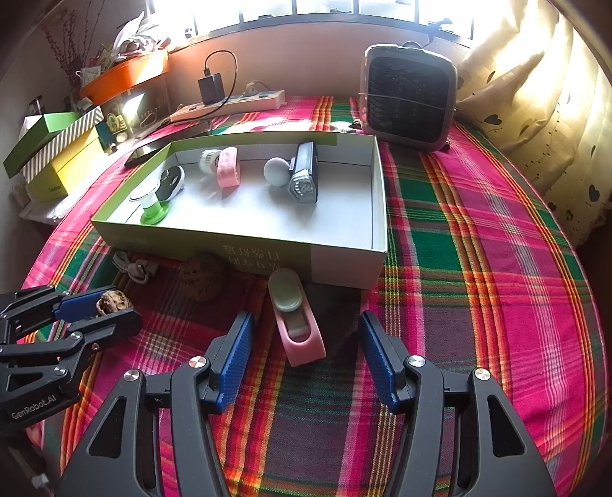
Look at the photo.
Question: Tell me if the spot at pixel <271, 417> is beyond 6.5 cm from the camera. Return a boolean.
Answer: true

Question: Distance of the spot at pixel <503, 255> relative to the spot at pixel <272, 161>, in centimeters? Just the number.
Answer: 21.8

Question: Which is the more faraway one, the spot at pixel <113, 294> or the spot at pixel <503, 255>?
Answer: spot at pixel <503, 255>

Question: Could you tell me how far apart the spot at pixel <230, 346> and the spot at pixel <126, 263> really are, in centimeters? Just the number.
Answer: 13.7

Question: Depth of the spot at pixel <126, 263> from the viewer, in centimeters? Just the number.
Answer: 15.3

